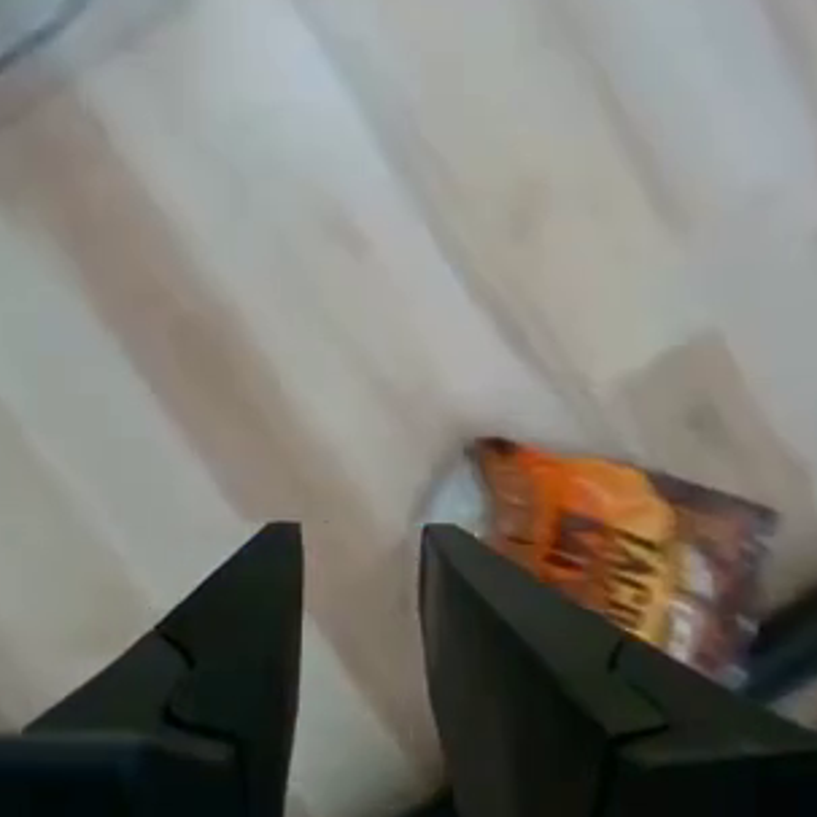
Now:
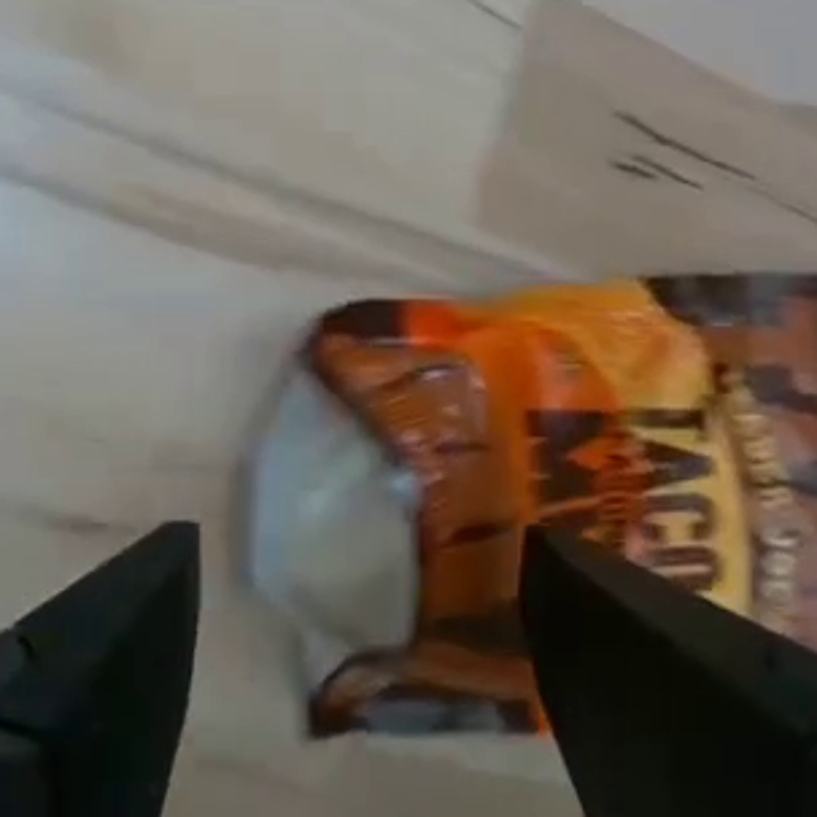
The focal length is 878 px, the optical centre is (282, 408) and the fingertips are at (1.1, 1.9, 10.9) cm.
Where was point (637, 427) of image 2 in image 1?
[620, 538]
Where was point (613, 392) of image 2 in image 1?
[609, 516]
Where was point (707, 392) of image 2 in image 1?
[667, 537]
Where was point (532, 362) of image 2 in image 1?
[568, 487]
